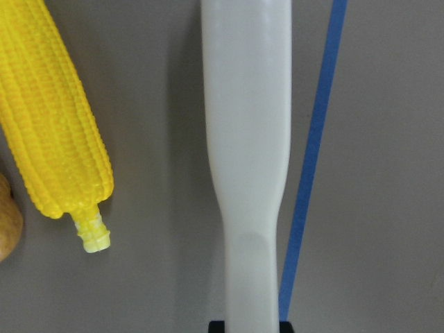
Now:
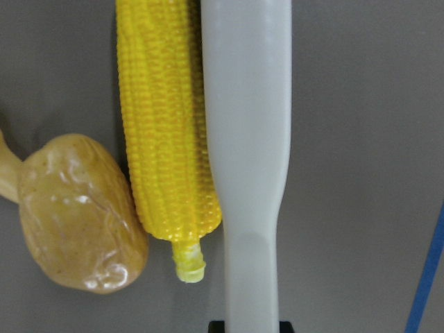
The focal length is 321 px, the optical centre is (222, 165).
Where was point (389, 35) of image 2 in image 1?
hidden
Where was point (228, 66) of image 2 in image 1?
moved
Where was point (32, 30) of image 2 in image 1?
out of view
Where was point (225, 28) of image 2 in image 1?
moved
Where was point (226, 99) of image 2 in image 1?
moved
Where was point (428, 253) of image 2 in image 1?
[289, 231]
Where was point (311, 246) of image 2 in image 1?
[176, 227]
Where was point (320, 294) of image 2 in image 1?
[190, 272]
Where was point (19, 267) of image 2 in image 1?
out of view
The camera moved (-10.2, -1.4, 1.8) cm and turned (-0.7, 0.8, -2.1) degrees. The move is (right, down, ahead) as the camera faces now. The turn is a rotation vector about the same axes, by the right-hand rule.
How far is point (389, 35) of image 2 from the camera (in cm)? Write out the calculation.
Match in image 1: hidden, so can't triangulate
Depth ~ 20.2 cm
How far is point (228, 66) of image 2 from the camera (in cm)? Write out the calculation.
Match in image 1: it moved, so can't triangulate
Depth ~ 12.0 cm
